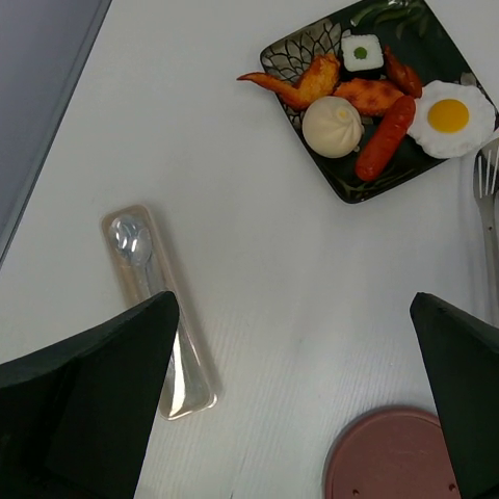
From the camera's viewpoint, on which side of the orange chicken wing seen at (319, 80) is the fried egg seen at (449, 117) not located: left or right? Left
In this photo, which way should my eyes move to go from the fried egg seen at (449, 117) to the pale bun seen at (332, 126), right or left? Left
